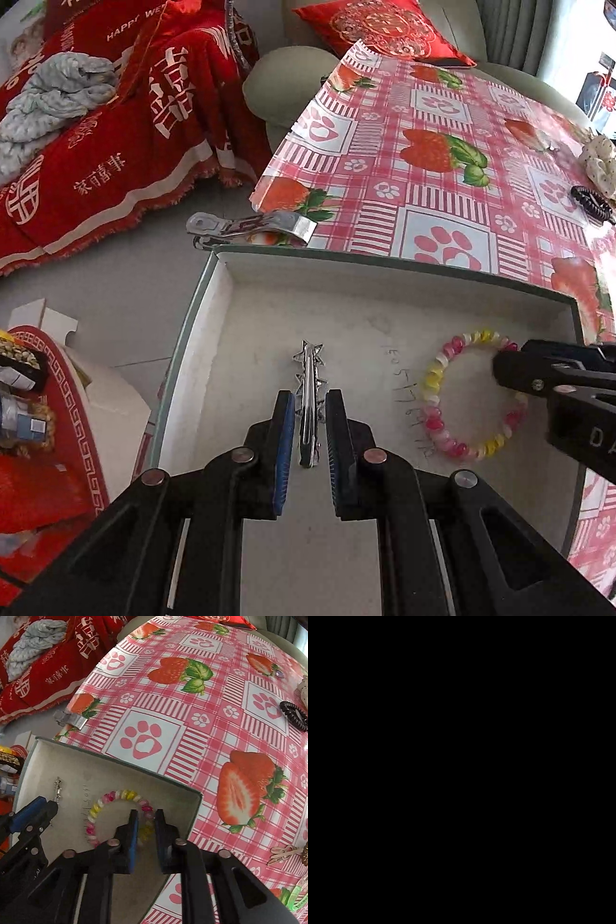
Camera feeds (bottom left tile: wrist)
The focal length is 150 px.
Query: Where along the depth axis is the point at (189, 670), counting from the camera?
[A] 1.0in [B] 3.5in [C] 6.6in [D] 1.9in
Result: C
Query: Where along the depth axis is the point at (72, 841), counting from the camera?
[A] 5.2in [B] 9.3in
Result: A
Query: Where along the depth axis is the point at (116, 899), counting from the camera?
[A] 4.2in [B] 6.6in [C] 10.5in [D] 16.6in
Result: A
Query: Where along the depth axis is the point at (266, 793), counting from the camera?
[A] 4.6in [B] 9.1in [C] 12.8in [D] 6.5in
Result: A
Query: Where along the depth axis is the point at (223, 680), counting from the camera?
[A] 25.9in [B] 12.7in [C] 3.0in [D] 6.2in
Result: D
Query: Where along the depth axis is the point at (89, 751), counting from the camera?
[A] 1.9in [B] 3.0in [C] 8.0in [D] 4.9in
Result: D
